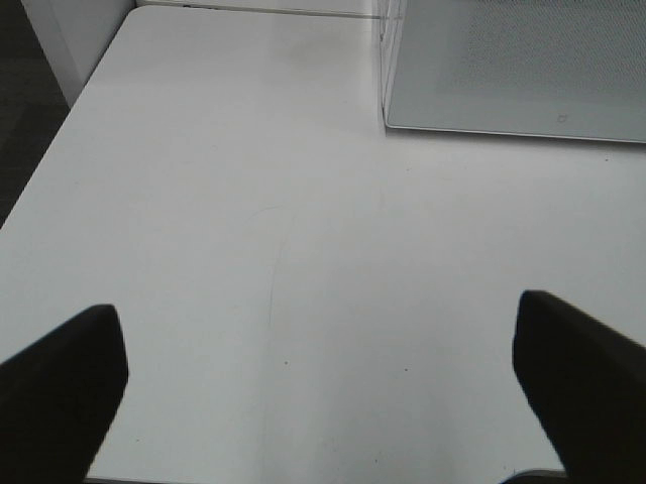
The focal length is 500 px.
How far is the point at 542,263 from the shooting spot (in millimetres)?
445

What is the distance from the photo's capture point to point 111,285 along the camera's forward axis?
42.2cm

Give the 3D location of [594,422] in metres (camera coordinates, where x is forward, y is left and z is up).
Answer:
(0.093, -0.050, -0.037)

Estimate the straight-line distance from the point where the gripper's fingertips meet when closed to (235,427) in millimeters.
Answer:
266

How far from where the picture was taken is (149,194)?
0.488m

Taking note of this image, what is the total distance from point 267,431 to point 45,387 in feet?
0.942

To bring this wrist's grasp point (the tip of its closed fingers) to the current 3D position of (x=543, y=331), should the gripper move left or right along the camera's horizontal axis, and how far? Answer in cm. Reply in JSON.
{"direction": "right", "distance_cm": 4.8}

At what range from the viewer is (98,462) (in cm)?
33.8

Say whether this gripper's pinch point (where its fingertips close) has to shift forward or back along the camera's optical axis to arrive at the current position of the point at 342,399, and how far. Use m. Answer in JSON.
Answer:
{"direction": "forward", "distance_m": 0.245}

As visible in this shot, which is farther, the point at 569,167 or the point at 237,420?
the point at 569,167

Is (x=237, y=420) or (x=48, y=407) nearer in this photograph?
(x=48, y=407)

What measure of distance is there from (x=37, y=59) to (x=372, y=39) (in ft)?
5.224

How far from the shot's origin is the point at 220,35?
666 millimetres

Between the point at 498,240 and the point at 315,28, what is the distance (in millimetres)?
396

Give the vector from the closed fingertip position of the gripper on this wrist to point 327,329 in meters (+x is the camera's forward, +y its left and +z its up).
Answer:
(0.280, -0.005, -0.056)

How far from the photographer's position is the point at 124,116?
560 mm

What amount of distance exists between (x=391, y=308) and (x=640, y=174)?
31.1cm

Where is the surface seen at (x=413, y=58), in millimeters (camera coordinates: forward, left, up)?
(464, -85, 149)

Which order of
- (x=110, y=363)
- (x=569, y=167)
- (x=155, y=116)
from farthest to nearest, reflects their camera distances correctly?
(x=155, y=116), (x=569, y=167), (x=110, y=363)

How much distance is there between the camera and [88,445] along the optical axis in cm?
10.4

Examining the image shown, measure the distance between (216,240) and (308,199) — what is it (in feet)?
0.321

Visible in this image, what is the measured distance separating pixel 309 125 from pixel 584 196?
292mm

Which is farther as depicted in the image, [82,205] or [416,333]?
[82,205]

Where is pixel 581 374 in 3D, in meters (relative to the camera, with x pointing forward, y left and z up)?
(0.095, -0.049, -0.029)

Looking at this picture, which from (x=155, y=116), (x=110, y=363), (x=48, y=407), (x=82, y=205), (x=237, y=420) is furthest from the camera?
(x=155, y=116)

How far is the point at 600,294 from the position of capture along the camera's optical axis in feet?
1.398

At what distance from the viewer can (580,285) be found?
431mm
